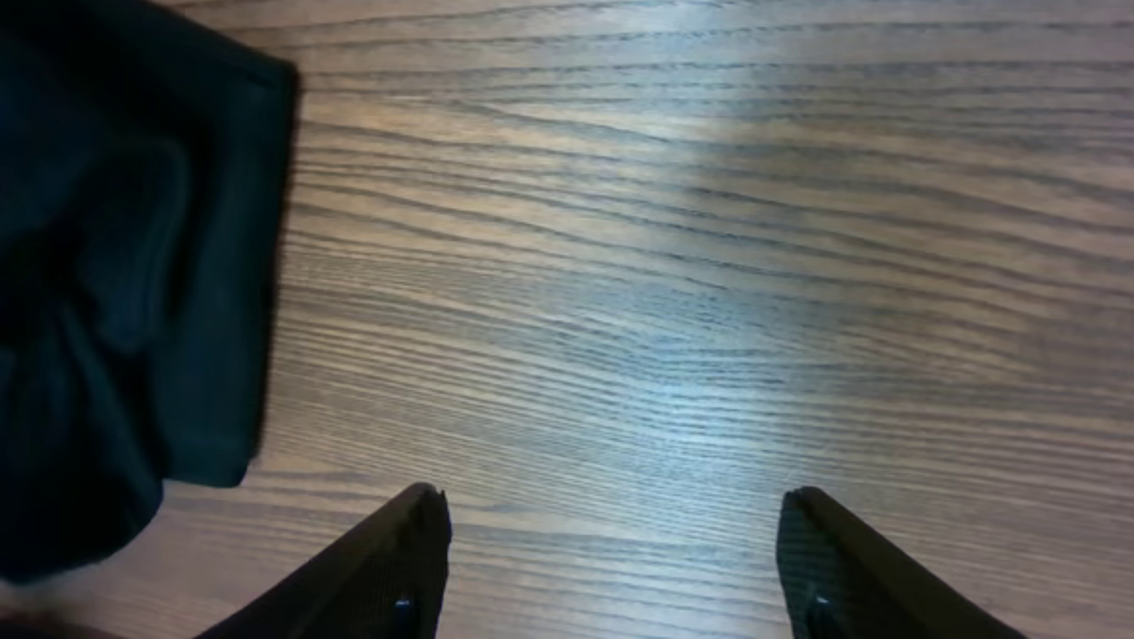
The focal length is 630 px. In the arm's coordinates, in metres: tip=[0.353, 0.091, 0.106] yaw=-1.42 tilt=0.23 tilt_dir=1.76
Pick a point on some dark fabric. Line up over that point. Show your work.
Dark fabric: pixel (147, 109)
Where the gripper would land: (697, 250)
Gap right in the image ≈ -0.194 m
Gap up in the image ≈ 0.037 m
Image right, in the arm's axes = (cos(yaw), sin(yaw)) = (cos(-1.42), sin(-1.42)) = (0.150, -0.989)
Image up, in the arm's axes = (-sin(yaw), cos(yaw)) = (0.989, 0.150)
Move = gap right × image right + gap up × image up = -0.194 × (0.150, -0.989) + 0.037 × (0.989, 0.150) = (0.007, 0.197) m
New position = tip + move = (0.353, 0.091) + (0.007, 0.197) = (0.360, 0.288) m
Distance to move = √(0.007² + 0.197²) = 0.197 m
Lined up to begin with (within 0.02 m)? 0.197 ≥ 0.02, so no
